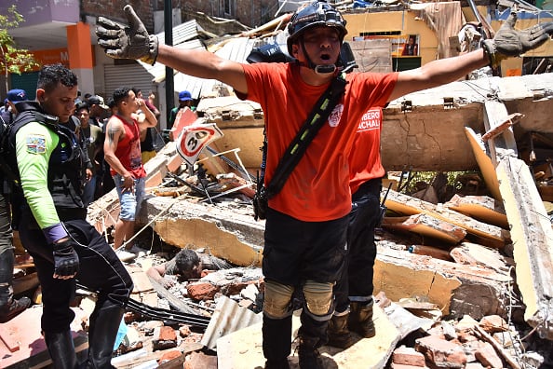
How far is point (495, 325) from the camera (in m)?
3.69
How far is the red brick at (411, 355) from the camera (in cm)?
318.9
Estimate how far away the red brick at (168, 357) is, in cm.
328.5
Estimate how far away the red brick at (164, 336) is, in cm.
355.3
